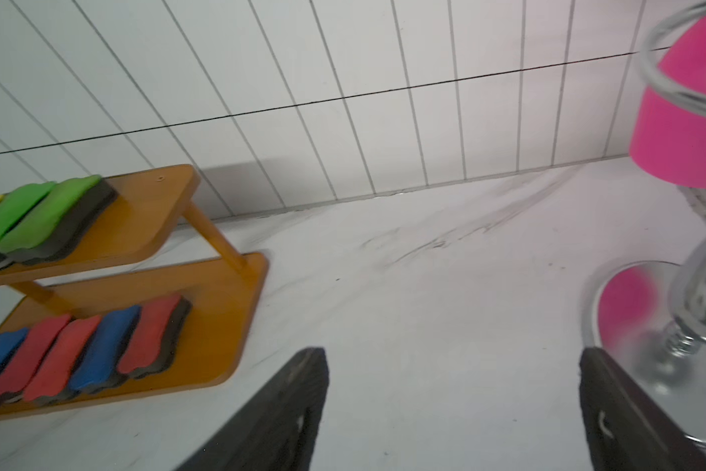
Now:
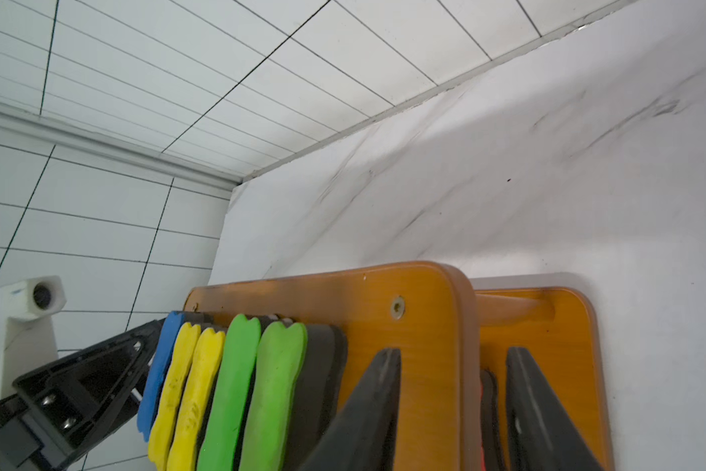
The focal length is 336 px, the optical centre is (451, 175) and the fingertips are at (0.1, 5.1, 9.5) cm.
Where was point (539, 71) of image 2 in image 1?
[370, 212]
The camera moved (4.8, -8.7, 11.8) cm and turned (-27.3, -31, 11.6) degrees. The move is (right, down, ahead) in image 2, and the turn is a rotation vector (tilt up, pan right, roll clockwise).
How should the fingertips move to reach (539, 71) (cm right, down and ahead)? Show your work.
Match in image 1: (370, 212)
Lens distortion: small, but non-square pixels can throw off triangulation
Depth by eye ≈ 30.8 cm
Right of the camera ≈ 8.1 cm
Down from the camera ≈ -8.9 cm
From the fingertips = (right, down, depth) - fingertips = (8.1, -8.9, 30.8) - (0.1, 5.1, 9.5) = (8.0, -14.0, 21.3) cm
If I closed now, would that point be between the fingertips? no
